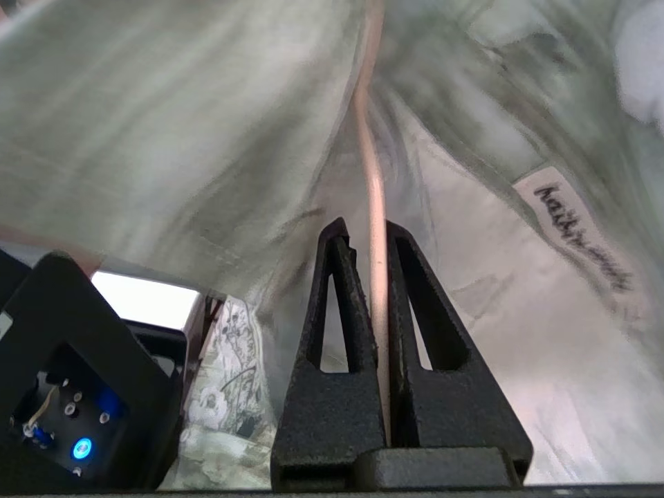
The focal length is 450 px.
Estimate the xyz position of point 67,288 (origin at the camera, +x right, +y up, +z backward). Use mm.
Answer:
(-176, -26, -295)

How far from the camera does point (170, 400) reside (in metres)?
0.438

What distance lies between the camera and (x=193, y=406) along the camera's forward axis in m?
0.435

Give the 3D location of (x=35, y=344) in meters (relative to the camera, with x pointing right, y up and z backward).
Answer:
(-0.184, -0.059, -0.274)

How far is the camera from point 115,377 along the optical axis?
0.357 meters

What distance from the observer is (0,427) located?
0.254m

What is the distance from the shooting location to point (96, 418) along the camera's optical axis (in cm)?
44.7

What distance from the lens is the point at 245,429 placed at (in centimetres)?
39.4

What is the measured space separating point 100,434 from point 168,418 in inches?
2.82

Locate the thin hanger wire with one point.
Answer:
(375, 194)

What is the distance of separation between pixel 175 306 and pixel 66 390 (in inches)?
5.43

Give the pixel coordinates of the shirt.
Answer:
[131, 137]

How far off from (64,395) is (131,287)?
133 millimetres

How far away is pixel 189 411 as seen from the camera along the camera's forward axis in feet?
1.421

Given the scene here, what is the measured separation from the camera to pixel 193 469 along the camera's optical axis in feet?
1.276
